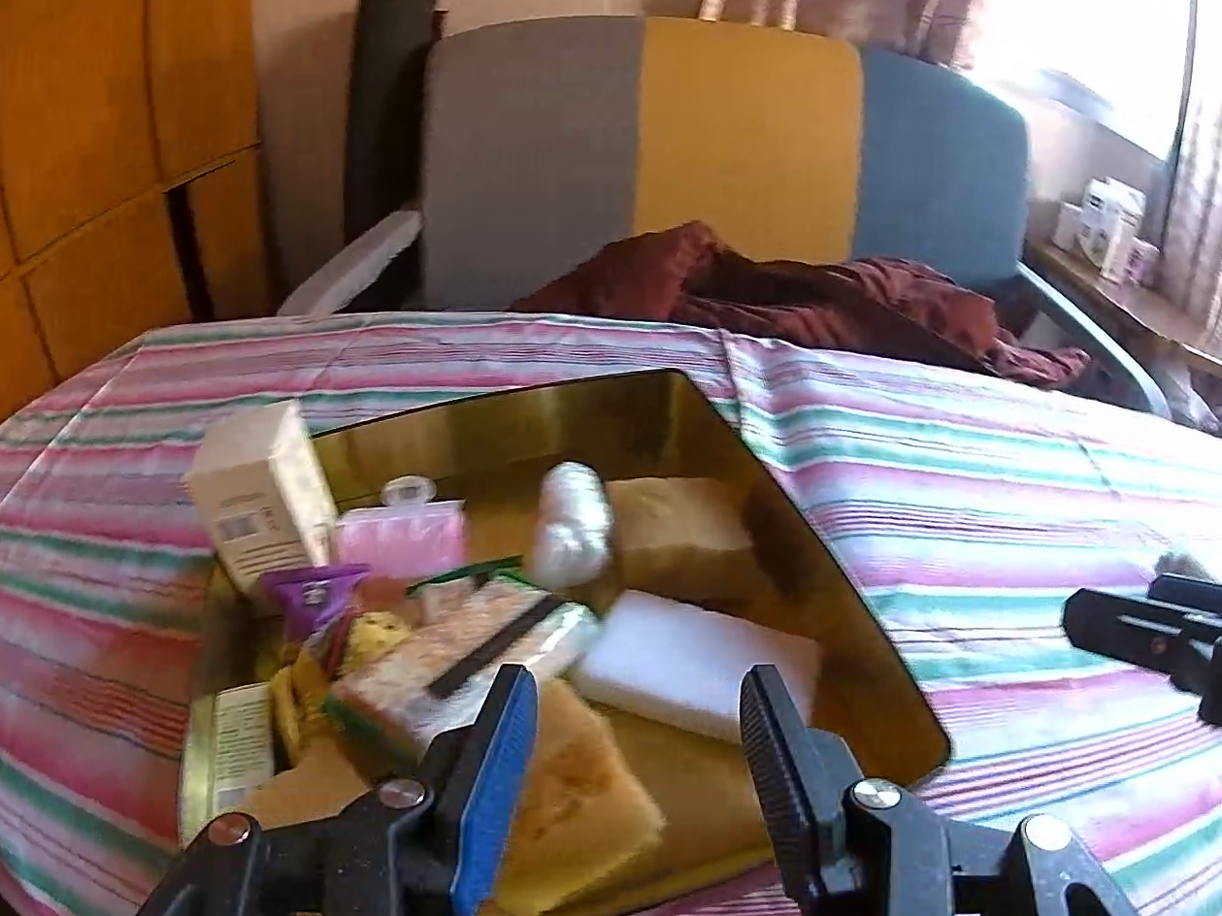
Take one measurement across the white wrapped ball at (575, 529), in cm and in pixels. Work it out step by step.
Actual span ≈ 3.7 cm
Opposite edges: (536, 522), (613, 536)
Span in pixels = √((613 - 536)² + (536 - 522)²) = 78 px
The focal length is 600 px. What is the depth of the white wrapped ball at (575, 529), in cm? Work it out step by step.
Distance from the camera = focal length · actual span / span in pixels = 600 · 3.7 / 78 = 28.5 cm
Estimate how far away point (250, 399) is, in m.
0.432
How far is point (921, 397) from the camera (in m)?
0.472
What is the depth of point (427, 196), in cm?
89.1
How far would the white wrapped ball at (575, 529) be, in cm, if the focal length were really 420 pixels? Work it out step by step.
Distance from the camera = focal length · actual span / span in pixels = 420 · 3.7 / 78 = 19.9 cm
